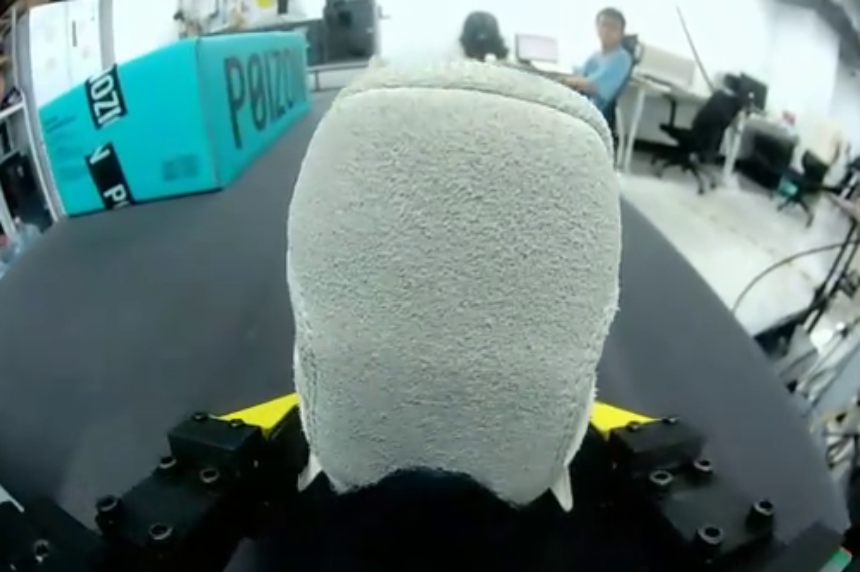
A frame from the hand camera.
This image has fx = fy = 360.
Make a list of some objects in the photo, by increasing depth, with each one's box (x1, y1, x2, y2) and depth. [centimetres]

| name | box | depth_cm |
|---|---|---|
| white desk | [617, 72, 707, 172] | 232.1 |
| black office chair | [653, 90, 741, 195] | 233.2 |
| computer monitor | [515, 34, 558, 64] | 241.5 |

